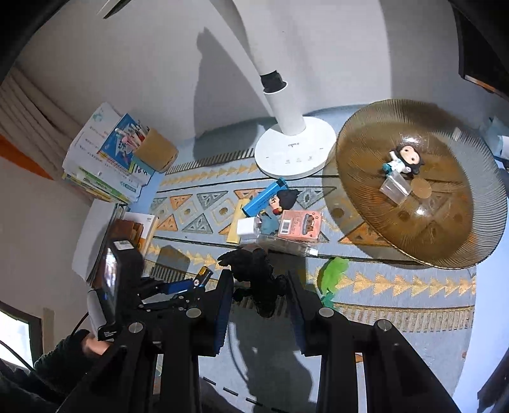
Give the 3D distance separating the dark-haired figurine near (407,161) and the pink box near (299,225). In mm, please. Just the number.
190
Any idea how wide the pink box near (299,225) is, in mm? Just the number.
55
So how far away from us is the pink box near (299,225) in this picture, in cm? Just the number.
26.0
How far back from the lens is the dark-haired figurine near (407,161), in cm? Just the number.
20.9
